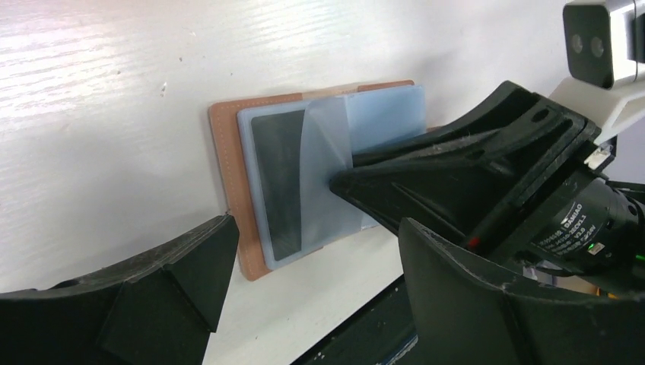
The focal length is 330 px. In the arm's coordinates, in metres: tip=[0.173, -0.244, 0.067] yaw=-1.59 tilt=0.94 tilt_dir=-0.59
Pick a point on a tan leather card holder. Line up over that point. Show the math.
Tan leather card holder: pixel (226, 151)
Spot straight below the gripper: (268, 205)
Gap right in the image: about -0.021 m
Gap up in the image: about 0.031 m
Image right, in the arm's axes = (cos(yaw), sin(yaw)) = (cos(-1.59), sin(-1.59)) = (-0.019, -1.000)
Image up, in the arm's axes = (-sin(yaw), cos(yaw)) = (1.000, -0.019)
Move = gap right * image right + gap up * image up = -0.021 * (-0.019, -1.000) + 0.031 * (1.000, -0.019) = (0.031, 0.020) m
Goal = tip + move = (0.173, -0.244) + (0.031, 0.020) = (0.204, -0.224) m
Distance to move = sqrt(0.031^2 + 0.020^2) = 0.037 m
Already lined up (within 0.02 m)? 0.037 >= 0.02, so no
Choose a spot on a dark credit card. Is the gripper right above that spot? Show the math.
Dark credit card: pixel (278, 175)
Spot straight below the gripper: (268, 205)
Gap right in the image: about 0.009 m
Gap up in the image: about 0.017 m
Image right, in the arm's axes = (cos(yaw), sin(yaw)) = (cos(-1.59), sin(-1.59)) = (-0.019, -1.000)
Image up, in the arm's axes = (-sin(yaw), cos(yaw)) = (1.000, -0.019)
Move = gap right * image right + gap up * image up = 0.009 * (-0.019, -1.000) + 0.017 * (1.000, -0.019) = (0.017, -0.009) m
Goal = tip + move = (0.173, -0.244) + (0.017, -0.009) = (0.190, -0.253) m
Distance to move = sqrt(0.017^2 + (-0.009)^2) = 0.019 m
Lined up (within 0.02 m)? 0.019 < 0.02, so yes
